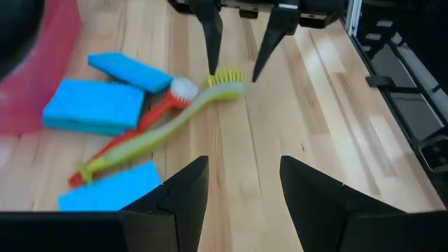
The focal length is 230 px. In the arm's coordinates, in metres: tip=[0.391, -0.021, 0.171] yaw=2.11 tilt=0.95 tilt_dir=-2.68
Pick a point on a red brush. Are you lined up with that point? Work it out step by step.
Red brush: pixel (132, 134)
Going straight down, the gripper lands at: (218, 233)
Gap right in the image ≈ -0.113 m
Gap up in the image ≈ 0.107 m
Image right, in the arm's axes = (cos(yaw), sin(yaw)) = (cos(2.11), sin(2.11)) = (-0.513, 0.858)
Image up, in the arm's axes = (-sin(yaw), cos(yaw)) = (-0.858, -0.513)
Move = gap right * image right + gap up * image up = -0.113 * (-0.513, 0.858) + 0.107 * (-0.858, -0.513) = (-0.034, -0.152) m
Goal = tip + move = (0.391, -0.021) + (-0.034, -0.152) = (0.357, -0.173) m
Distance to move = sqrt((-0.034)^2 + (-0.152)^2) = 0.156 m
Lined up (within 0.02 m)? 0.156 >= 0.02, so no
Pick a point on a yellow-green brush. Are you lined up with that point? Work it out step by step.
Yellow-green brush: pixel (168, 129)
Going straight down, the gripper lands at: (218, 233)
Gap right in the image ≈ -0.070 m
Gap up in the image ≈ 0.119 m
Image right, in the arm's axes = (cos(yaw), sin(yaw)) = (cos(2.11), sin(2.11)) = (-0.513, 0.858)
Image up, in the arm's axes = (-sin(yaw), cos(yaw)) = (-0.858, -0.513)
Move = gap right * image right + gap up * image up = -0.070 * (-0.513, 0.858) + 0.119 * (-0.858, -0.513) = (-0.066, -0.121) m
Goal = tip + move = (0.391, -0.021) + (-0.066, -0.121) = (0.325, -0.142) m
Distance to move = sqrt((-0.066)^2 + (-0.121)^2) = 0.138 m
Lined up (within 0.02 m)? 0.138 >= 0.02, so no
